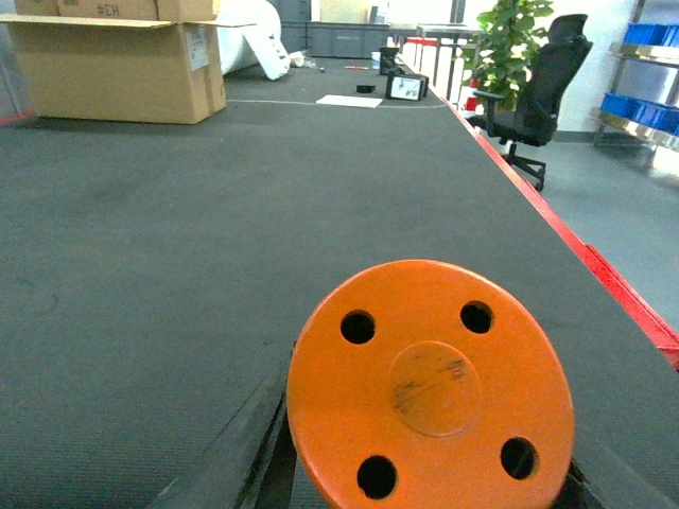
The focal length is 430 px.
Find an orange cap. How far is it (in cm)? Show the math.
Location: (430, 387)
Endpoints: (289, 384), (567, 384)
Span in pixels = 567 − 289 = 278 px
Physical span ≈ 4.5 cm
Distance from the camera = focal length × physical span / span in pixels = 430 × 4.5 / 278 = 7.0 cm
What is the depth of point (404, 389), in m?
0.068
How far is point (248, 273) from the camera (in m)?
0.532
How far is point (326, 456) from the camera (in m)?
0.066
